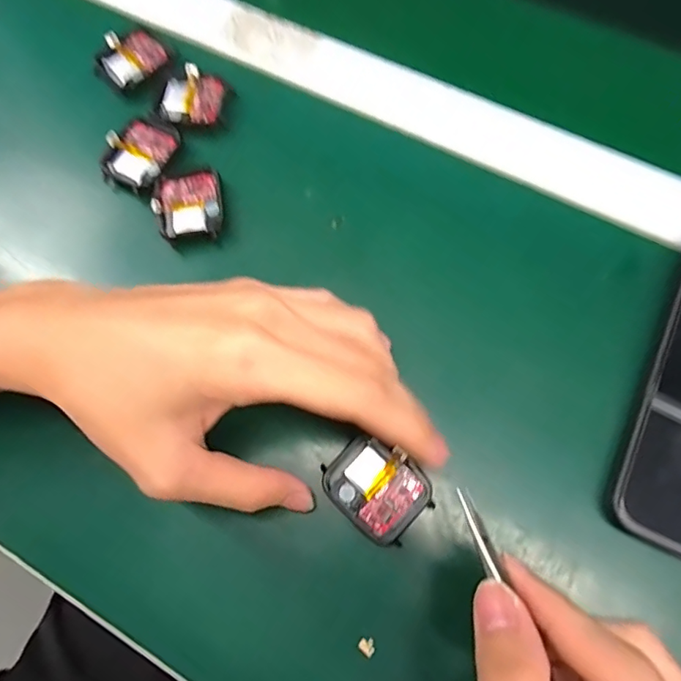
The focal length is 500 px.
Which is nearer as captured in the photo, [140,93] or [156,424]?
[156,424]

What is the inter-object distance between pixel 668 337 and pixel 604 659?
152 millimetres

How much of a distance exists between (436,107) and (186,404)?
23.8 cm

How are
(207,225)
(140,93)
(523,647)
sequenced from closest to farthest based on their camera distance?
(523,647)
(207,225)
(140,93)

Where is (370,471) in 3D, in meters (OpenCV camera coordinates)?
(0.014, 0.061, 0.234)

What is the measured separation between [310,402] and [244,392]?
0.024 meters

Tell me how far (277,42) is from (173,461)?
274 mm

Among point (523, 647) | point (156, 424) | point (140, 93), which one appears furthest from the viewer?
point (140, 93)

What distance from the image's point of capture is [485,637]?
0.559ft

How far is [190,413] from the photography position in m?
0.194

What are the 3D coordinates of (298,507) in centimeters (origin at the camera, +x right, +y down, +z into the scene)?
(-1.9, 7.5, 22.6)

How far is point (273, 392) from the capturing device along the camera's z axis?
0.181 metres

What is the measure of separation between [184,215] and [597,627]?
262 millimetres

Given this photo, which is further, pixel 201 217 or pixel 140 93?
pixel 140 93

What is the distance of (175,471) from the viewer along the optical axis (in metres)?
0.192

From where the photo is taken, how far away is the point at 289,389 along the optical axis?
0.591ft

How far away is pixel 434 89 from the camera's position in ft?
1.015

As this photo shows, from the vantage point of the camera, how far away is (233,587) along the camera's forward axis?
237 millimetres

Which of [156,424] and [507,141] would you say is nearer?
[156,424]

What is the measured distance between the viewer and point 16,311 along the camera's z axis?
0.683 feet

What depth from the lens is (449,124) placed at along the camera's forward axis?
0.312 metres

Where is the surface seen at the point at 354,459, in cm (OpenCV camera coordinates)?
(0.6, 5.5, 23.5)

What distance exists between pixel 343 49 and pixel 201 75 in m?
0.091
